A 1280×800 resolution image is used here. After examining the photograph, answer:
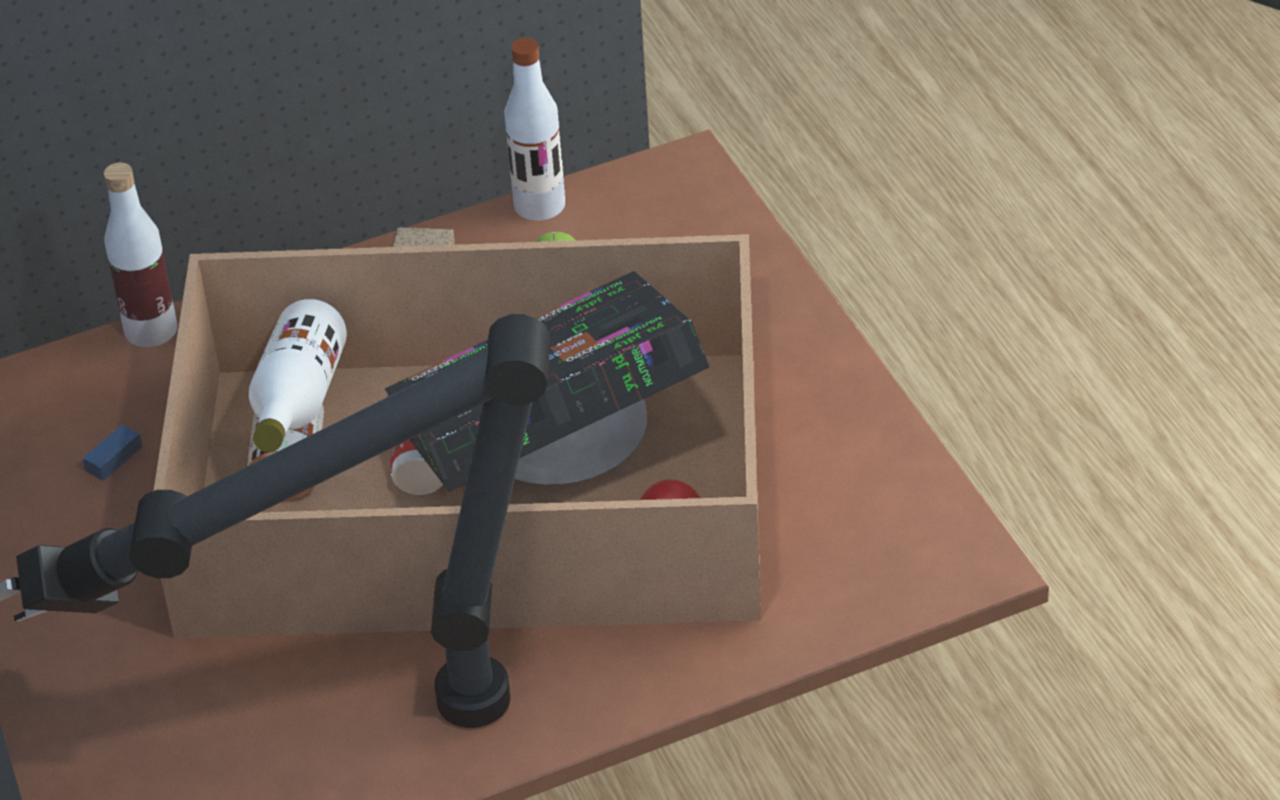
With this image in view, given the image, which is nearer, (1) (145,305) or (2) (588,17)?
(1) (145,305)

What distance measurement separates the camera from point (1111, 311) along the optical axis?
4.655 metres

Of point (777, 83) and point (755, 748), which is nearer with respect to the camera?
point (755, 748)

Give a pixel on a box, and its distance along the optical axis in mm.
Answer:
(112,452), 3527 mm

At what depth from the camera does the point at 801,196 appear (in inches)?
191.65

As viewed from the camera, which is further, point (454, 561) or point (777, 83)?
point (777, 83)

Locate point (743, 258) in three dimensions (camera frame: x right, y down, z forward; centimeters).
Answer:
(11.0, -15.0, 347.7)

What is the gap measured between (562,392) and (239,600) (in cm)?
38.9

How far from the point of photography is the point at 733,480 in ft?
11.404

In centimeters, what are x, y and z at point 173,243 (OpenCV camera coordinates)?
(-56.3, -18.9, 396.5)

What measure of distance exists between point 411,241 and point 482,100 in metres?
0.350

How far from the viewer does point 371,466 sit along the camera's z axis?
138.51 inches

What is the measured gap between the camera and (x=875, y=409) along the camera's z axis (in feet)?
11.635

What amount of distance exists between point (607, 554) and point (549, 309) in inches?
15.62

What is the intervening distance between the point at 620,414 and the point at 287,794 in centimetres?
59.6

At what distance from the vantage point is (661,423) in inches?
139.49

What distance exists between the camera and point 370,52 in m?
3.904

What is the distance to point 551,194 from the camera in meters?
3.777
